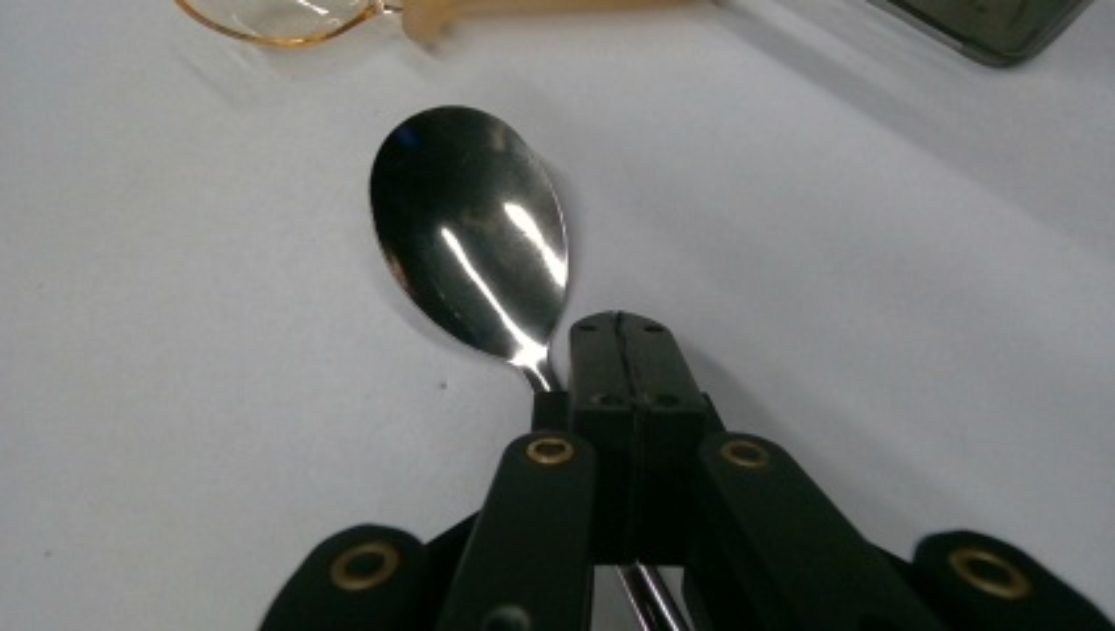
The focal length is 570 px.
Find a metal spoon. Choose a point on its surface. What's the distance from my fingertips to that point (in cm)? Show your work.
Where the fingertips would meet: at (602, 349), depth ≈ 11.2 cm
Metal spoon: at (466, 214), depth ≈ 9.8 cm
Ahead = object depth - fingertip depth = 9.8 - 11.2 = -1.4 cm
Right of the fingertips ≈ -2.4 cm
Down from the fingertips ≈ -2.4 cm
Straight-line distance = sqrt(ahead^2 + right^2 + down^2) = sqrt((-1.4)^2 + (-2.4)^2 + (-2.4)^2) = 3.7 cm
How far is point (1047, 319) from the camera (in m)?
0.111
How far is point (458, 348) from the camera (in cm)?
10.6
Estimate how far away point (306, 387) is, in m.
0.112
